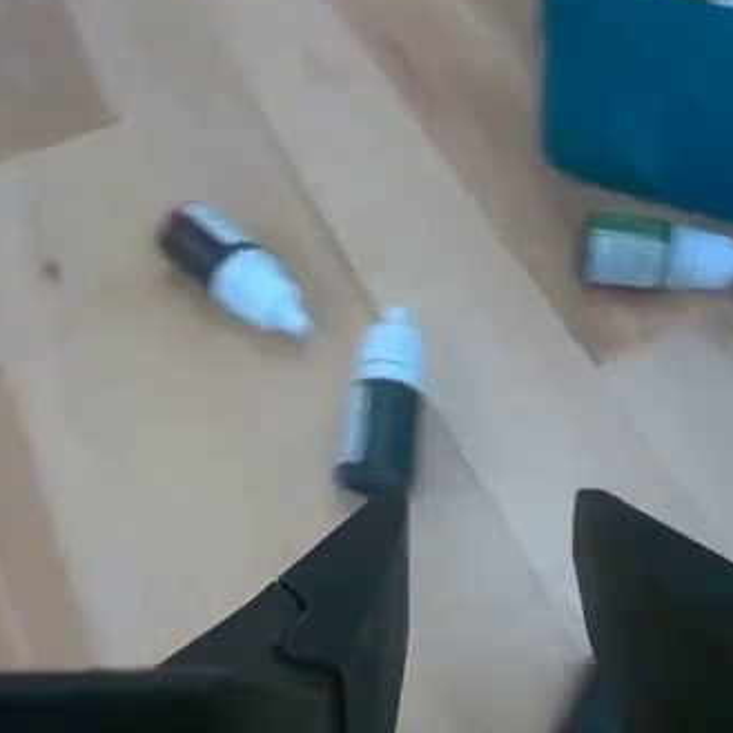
**What's the distance between the bottle at (206, 243) and the white label at (627, 257)?**
My estimate is 11.1 centimetres.

**Can I get the width of the bottle at (206, 243)?**
It's about 1.8 centimetres across.

